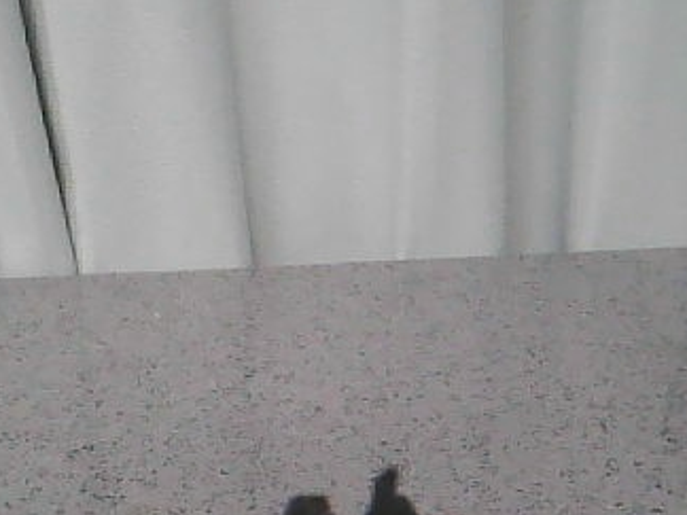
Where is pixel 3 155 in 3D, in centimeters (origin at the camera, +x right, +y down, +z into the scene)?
(-19.1, -5.7, 59.0)

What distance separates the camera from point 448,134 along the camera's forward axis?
60.8 centimetres

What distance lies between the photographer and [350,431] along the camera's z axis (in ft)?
1.577

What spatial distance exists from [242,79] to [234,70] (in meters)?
0.010

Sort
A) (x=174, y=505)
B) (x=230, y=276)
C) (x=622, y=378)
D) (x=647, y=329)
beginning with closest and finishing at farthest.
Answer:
1. (x=174, y=505)
2. (x=622, y=378)
3. (x=647, y=329)
4. (x=230, y=276)

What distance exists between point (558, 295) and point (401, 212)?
107 mm

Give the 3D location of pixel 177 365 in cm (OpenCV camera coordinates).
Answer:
(-8.5, 5.5, 53.3)

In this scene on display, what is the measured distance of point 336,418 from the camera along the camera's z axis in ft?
1.606

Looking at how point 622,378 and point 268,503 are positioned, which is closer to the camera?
point 268,503

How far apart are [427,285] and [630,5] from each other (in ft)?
0.636

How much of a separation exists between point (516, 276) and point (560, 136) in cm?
9.0

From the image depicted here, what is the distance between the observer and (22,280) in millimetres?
622

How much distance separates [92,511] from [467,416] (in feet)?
0.574

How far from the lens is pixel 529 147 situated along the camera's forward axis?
0.639 m

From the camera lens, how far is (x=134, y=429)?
1.588ft

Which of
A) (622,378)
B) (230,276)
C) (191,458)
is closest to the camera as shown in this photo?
(191,458)

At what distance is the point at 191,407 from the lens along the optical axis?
1.639 ft

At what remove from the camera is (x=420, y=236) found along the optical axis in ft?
2.090

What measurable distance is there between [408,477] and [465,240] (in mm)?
224

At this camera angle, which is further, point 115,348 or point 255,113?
point 255,113

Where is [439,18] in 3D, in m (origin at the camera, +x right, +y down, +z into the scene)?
(0.053, -0.131, 0.575)

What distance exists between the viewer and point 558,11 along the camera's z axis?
1.988ft

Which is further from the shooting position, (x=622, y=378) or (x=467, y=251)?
(x=467, y=251)
